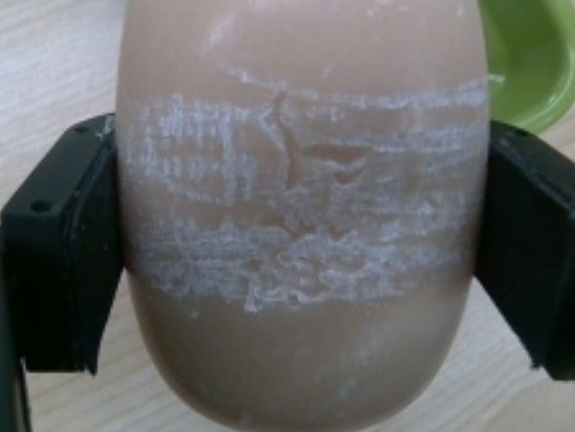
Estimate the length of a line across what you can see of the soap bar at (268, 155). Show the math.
True span ≈ 4.7 cm
Edge pixels: (119, 155), (483, 155)
Span in the image = 483 − 119 = 364 px
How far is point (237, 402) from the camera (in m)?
0.073
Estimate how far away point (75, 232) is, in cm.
6.5
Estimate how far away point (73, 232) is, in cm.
6.4
